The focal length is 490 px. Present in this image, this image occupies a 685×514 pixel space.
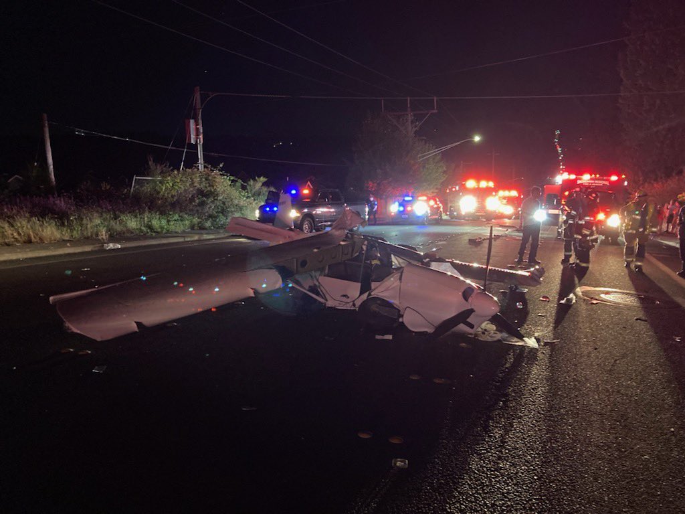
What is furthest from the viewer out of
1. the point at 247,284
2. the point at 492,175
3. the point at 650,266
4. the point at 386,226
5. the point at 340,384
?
the point at 492,175

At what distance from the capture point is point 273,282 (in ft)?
16.8

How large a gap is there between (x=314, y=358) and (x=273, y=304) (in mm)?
2410

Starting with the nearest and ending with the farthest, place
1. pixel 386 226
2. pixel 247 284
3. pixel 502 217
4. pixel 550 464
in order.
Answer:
1. pixel 550 464
2. pixel 247 284
3. pixel 386 226
4. pixel 502 217

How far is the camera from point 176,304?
459 centimetres

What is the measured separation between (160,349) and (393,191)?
36.3 metres

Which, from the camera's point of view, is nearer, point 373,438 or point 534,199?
point 373,438

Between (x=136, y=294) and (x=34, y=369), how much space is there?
1.12m

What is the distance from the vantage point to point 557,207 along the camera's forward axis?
22.1 meters

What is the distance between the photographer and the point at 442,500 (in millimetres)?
2619

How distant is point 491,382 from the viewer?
4.27m

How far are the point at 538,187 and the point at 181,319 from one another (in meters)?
9.15

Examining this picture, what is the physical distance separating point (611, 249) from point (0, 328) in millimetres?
16405

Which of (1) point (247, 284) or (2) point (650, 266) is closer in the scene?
(1) point (247, 284)

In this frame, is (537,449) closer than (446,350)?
Yes

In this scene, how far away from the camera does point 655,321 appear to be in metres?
6.43

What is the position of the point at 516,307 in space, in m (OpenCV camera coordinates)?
(2.57, 0.75, 7.19)

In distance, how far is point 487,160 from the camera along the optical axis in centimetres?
7806

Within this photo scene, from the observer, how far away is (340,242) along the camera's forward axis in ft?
20.1

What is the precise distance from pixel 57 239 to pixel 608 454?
16.0 meters

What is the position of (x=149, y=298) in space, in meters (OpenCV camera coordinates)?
(-1.77, 0.38, 4.45)

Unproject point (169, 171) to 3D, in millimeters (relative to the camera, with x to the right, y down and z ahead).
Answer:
(-8517, -4201, 23906)

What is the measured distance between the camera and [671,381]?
14.2 ft
